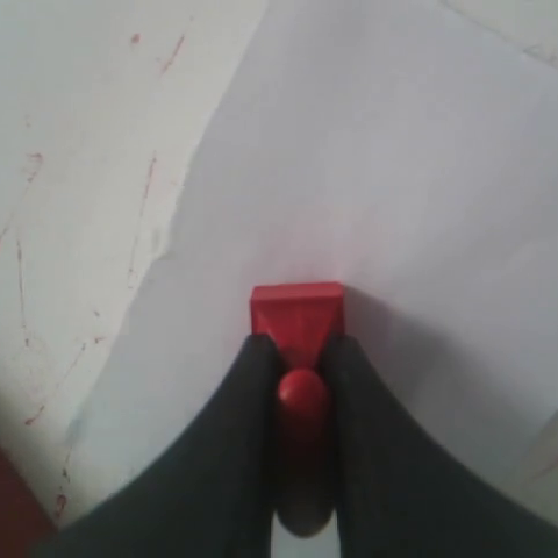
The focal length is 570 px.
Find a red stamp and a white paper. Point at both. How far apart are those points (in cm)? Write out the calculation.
Red stamp: at (297, 320), depth ≈ 11.7 cm
White paper: at (413, 187), depth ≈ 13.6 cm
Gap across the image ≈ 4.0 cm
Depth gap = 13.6 − 11.7 = 1.9 cm
Straight-line distance = √(gap across the image² + depth gap²) = √(4.0² + 1.9²) = 4.4 cm
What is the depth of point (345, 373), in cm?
10.0
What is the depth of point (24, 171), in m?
0.171
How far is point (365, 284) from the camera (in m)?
0.142
